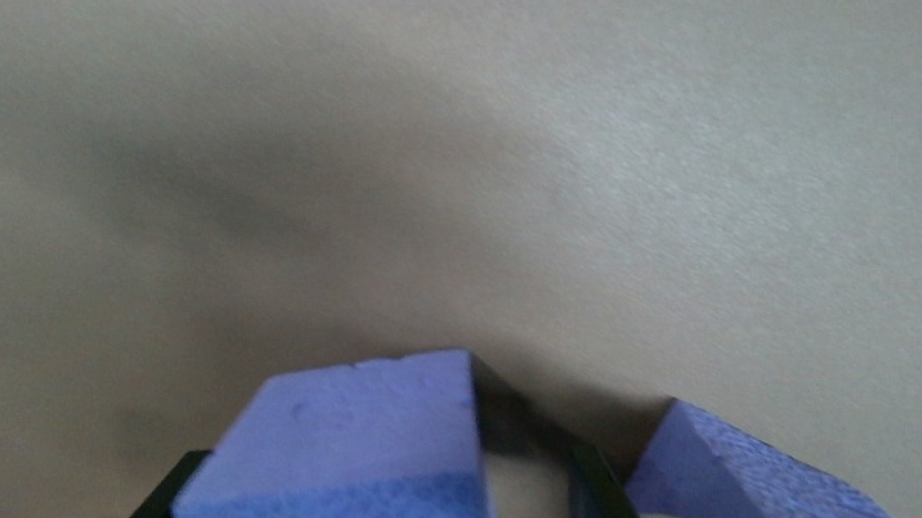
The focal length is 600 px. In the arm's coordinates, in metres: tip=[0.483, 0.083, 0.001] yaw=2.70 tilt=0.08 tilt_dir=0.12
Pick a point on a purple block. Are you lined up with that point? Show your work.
Purple block: pixel (347, 491)
Where the gripper would land: (399, 441)
Error right in the picture ≈ -0.001 m
Error up in the picture ≈ 0.024 m, after correcting for the viewing angle (in raw pixels, the point is below the landing spot)
Picture right, in the arm's axes = (cos(yaw), sin(yaw)) = (cos(2.70), sin(2.70)) = (-0.904, 0.427)
Picture up, in the arm's axes = (-sin(yaw), cos(yaw)) = (-0.427, -0.904)
Move = error right · picture right + error up · picture up = -0.001 · (-0.904, 0.427) + 0.024 · (-0.427, -0.904) = (-0.009, -0.022) m
New position = tip + move = (0.483, 0.083) + (-0.009, -0.022) = (0.474, 0.061) m
Length of the move = √((-0.009)² + (-0.022)²) = 0.024 m
Lined up (within 0.02 m)? 0.024 ≥ 0.02, so no
